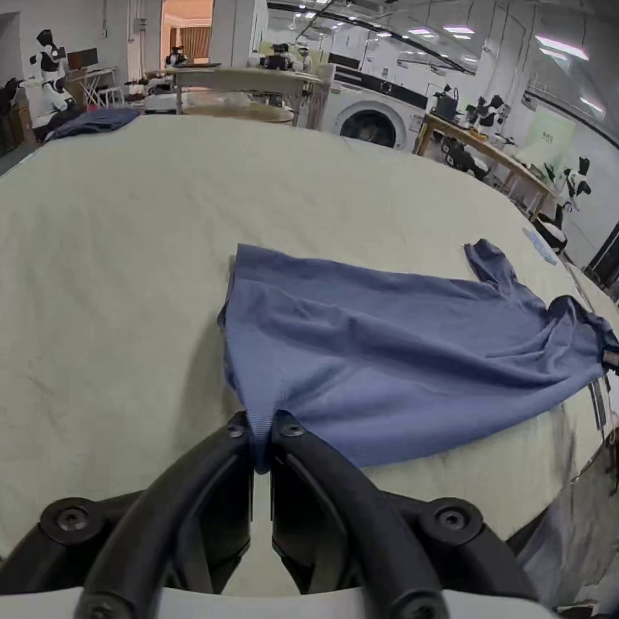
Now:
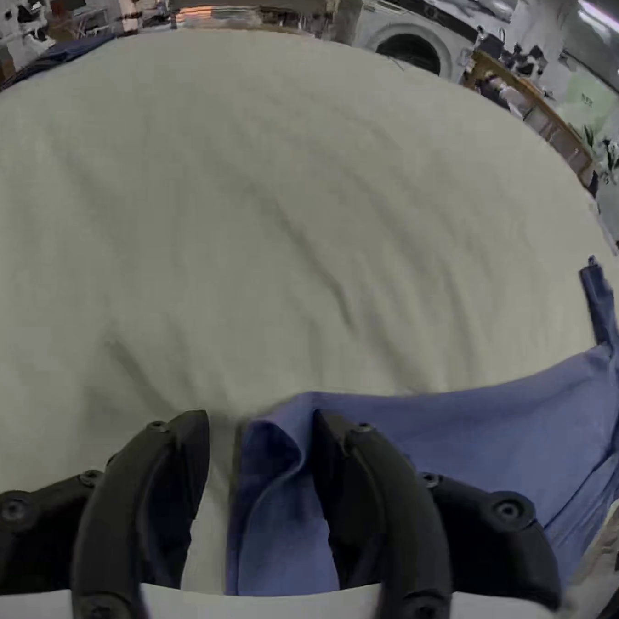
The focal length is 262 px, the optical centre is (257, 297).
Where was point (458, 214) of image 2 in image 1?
[348, 231]
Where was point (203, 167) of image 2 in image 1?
[219, 210]
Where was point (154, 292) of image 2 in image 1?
[202, 250]
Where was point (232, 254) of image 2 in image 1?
[232, 241]
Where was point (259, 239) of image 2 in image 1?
[243, 237]
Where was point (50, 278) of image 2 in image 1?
[151, 244]
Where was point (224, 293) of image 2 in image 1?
[229, 252]
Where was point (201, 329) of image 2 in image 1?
[220, 261]
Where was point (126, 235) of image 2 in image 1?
[187, 232]
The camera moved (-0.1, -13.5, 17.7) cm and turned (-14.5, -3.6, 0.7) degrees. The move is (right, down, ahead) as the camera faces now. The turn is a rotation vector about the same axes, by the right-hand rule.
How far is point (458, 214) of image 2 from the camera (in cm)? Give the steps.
Match in image 1: (348, 231)
Lens distortion: too large to triangulate
Depth ≈ 17.0 cm
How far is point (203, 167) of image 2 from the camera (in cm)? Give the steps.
Match in image 1: (219, 210)
Lens distortion: too large to triangulate
Depth ≈ 16.0 cm
